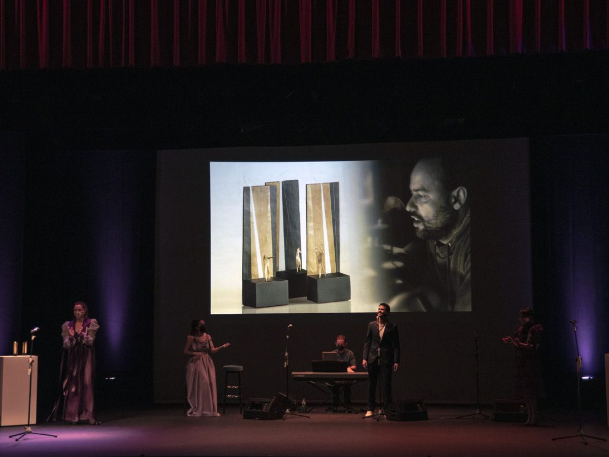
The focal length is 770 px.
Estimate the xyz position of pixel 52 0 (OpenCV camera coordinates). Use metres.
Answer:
(-2.70, -2.44, 8.23)

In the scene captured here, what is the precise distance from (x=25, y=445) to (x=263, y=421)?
287 centimetres

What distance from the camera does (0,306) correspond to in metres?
9.79

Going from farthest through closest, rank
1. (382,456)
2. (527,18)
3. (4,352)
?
1. (4,352)
2. (527,18)
3. (382,456)

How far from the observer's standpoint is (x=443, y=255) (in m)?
11.1

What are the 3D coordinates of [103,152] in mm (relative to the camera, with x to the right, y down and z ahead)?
(-2964, -1127, 11346)

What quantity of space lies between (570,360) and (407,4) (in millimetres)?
5584

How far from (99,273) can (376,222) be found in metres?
4.11

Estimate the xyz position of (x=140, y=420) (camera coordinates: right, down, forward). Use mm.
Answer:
(-1993, 2337, 9358)

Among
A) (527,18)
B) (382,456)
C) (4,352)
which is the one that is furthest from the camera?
(4,352)

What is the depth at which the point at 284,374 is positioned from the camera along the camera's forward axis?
446 inches

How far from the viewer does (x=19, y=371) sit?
906cm

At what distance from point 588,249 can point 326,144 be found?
13.1 feet

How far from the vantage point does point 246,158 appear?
11.4 metres

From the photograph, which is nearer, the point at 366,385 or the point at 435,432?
the point at 435,432

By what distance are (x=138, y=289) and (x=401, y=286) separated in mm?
3835

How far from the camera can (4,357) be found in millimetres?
8984

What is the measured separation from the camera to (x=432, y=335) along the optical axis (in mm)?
11118

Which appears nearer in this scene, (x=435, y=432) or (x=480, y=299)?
(x=435, y=432)

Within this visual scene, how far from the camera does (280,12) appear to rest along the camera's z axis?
8140mm

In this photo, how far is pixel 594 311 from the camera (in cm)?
1077

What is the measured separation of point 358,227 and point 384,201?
1.76 feet
